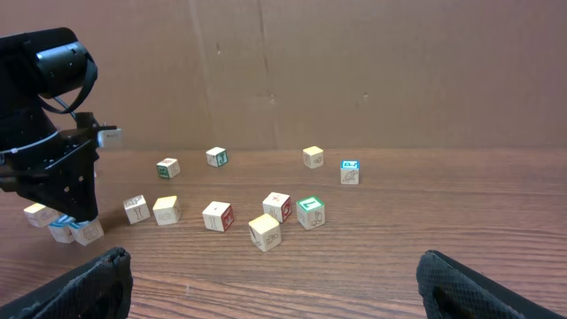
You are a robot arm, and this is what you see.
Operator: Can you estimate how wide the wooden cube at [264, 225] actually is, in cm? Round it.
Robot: about 4 cm
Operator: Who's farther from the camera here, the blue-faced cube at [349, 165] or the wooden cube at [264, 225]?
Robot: the blue-faced cube
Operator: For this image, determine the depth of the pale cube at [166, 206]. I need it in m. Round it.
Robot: about 0.43 m
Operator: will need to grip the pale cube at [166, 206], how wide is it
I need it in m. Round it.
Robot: about 0.04 m
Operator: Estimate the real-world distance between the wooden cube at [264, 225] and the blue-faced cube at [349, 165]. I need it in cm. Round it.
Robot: about 19 cm
